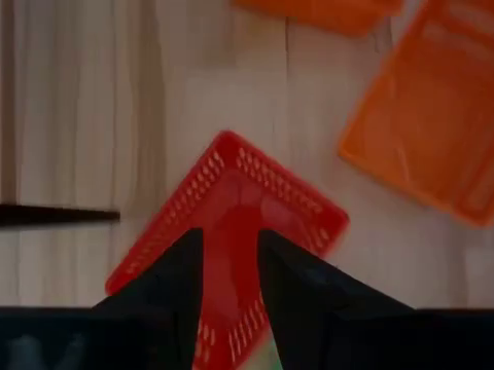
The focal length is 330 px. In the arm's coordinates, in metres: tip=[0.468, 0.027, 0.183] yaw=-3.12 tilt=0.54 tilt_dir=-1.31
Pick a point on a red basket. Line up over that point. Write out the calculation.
Red basket: pixel (240, 195)
Going straight down, the gripper lands at: (247, 246)
Gap right in the image ~ -0.006 m
Gap up in the image ~ 0.044 m
Image right, in the arm's axes = (cos(yaw), sin(yaw)) = (cos(-3.12), sin(-3.12)) = (-1.000, -0.022)
Image up, in the arm's axes = (-sin(yaw), cos(yaw)) = (0.022, -1.000)
Move = gap right * image right + gap up * image up = -0.006 * (-1.000, -0.022) + 0.044 * (0.022, -1.000) = (0.007, -0.044) m
Target = tip + move = (0.468, 0.027) + (0.007, -0.044) = (0.475, -0.017) m
Distance to move = sqrt(0.007**2 + (-0.044)**2) = 0.045 m
Lined up before the move (within 0.02 m)? 0.045 >= 0.02, so no
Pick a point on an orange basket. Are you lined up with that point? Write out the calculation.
Orange basket: pixel (436, 138)
Going straight down, the gripper lands at: (247, 246)
Gap right in the image ~ 0.162 m
Gap up in the image ~ 0.091 m
Image right, in the arm's axes = (cos(yaw), sin(yaw)) = (cos(-3.12), sin(-3.12)) = (-1.000, -0.022)
Image up, in the arm's axes = (-sin(yaw), cos(yaw)) = (0.022, -1.000)
Move = gap right * image right + gap up * image up = 0.162 * (-1.000, -0.022) + 0.091 * (0.022, -1.000) = (-0.160, -0.095) m
Target = tip + move = (0.468, 0.027) + (-0.160, -0.095) = (0.308, -0.068) m
Distance to move = sqrt((-0.160)**2 + (-0.095)**2) = 0.186 m
Lined up (within 0.02 m)? 0.186 >= 0.02, so no
